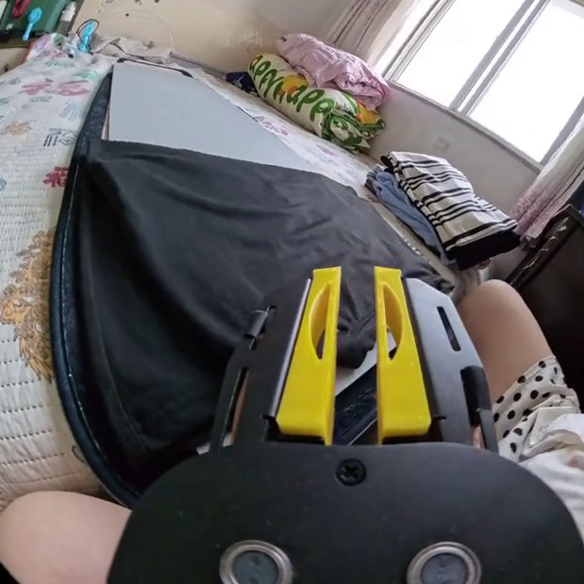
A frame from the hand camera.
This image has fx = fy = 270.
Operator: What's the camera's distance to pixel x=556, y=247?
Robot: around 26.2 inches
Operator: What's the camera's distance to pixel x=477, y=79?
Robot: around 54.5 inches
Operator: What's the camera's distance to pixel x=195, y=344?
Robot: around 8.4 inches
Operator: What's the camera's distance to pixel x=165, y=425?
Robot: around 6.4 inches
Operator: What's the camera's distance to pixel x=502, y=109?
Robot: around 52.6 inches
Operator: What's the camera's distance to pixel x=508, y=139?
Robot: around 54.0 inches
